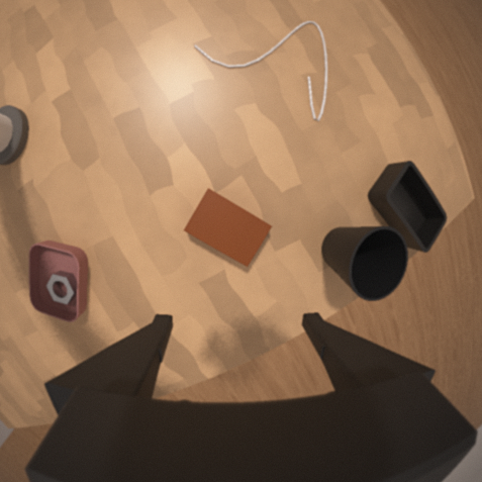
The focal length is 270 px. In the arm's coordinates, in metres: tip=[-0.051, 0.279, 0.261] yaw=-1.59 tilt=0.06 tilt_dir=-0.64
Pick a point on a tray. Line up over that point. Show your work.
Tray: pixel (50, 265)
Spot straight below the gripper: (221, 249)
Error right in the picture ≈ -0.238 m
Error up in the picture ≈ -0.036 m
Picture right, in the arm's axes = (cos(yaw), sin(yaw)) = (cos(-1.59), sin(-1.59)) = (-0.019, -1.000)
Picture up, in the arm's axes = (-sin(yaw), cos(yaw)) = (1.000, -0.019)
Move = error right × picture right + error up × picture up = -0.238 × (-0.019, -1.000) + (-0.036) × (1.000, -0.019) = (-0.031, 0.239) m
New position = tip + move = (-0.051, 0.279) + (-0.031, 0.239) = (-0.082, 0.518) m
Length of the move = √((-0.031)² + 0.239²) = 0.241 m
Lined up before the move (within 0.02 m)? 0.241 ≥ 0.02, so no
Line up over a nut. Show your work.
Nut: pixel (59, 290)
Spot straight below the gripper: (221, 249)
Error right in the picture ≈ -0.223 m
Error up in the picture ≈ -0.069 m
Picture right, in the arm's axes = (cos(yaw), sin(yaw)) = (cos(-1.59), sin(-1.59)) = (-0.019, -1.000)
Picture up, in the arm's axes = (-sin(yaw), cos(yaw)) = (1.000, -0.019)
Move = error right × picture right + error up × picture up = -0.223 × (-0.019, -1.000) + (-0.069) × (1.000, -0.019) = (-0.065, 0.224) m
New position = tip + move = (-0.051, 0.279) + (-0.065, 0.224) = (-0.116, 0.503) m
Length of the move = √((-0.065)² + 0.224²) = 0.233 m
Lined up before the move (within 0.02 m)? 0.233 ≥ 0.02, so no
